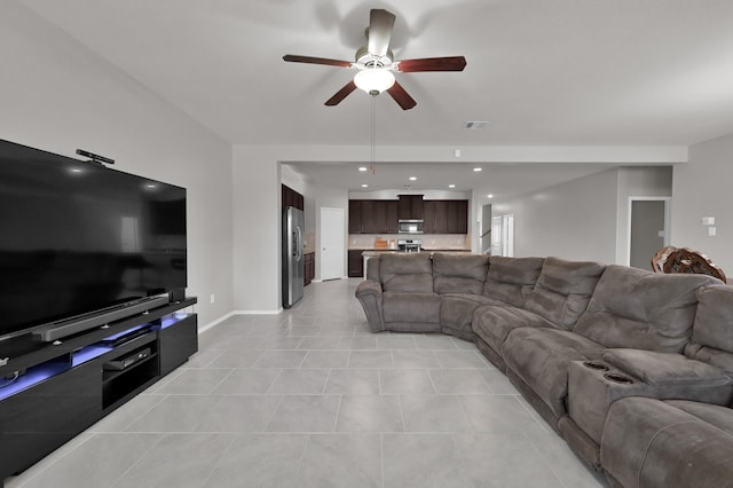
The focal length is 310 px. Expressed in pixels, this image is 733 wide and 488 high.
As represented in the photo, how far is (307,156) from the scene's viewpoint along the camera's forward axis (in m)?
4.74

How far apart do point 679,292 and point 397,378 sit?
2.02 meters

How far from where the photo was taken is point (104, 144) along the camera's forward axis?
2498mm

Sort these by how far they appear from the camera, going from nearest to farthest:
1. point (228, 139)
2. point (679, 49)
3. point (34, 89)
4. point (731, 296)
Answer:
point (731, 296) → point (34, 89) → point (679, 49) → point (228, 139)

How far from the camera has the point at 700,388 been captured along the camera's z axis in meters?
1.50

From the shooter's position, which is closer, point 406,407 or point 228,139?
point 406,407

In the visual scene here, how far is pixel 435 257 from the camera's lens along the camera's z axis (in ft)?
14.6

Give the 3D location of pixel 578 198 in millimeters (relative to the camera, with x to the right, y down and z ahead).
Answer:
(4853, -1033, 6969)

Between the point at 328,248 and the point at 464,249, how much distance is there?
4106 mm

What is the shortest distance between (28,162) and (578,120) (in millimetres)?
5018

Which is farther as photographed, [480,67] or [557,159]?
[557,159]

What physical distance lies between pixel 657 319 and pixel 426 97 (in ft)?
8.58

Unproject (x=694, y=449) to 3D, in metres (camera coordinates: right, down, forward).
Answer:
(1.18, 0.74, 1.09)

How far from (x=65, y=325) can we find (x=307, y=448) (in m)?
1.59

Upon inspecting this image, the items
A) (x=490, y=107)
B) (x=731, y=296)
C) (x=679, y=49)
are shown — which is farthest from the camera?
(x=490, y=107)

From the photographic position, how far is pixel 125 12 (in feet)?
6.39

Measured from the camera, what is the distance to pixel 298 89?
117 inches

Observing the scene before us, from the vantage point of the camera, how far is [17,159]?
1.61 m

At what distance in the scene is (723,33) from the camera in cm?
213

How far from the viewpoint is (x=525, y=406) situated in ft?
7.32

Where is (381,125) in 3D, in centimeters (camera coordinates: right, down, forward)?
(20, -152, 391)

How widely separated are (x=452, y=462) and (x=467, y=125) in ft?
11.9

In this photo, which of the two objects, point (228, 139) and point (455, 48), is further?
point (228, 139)
